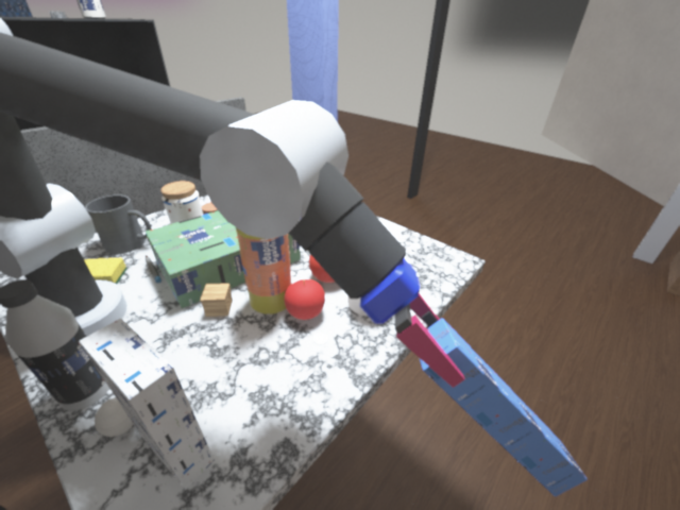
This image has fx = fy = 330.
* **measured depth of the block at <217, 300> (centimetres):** 53.3
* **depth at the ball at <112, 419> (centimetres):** 37.2
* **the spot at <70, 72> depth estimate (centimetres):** 27.5
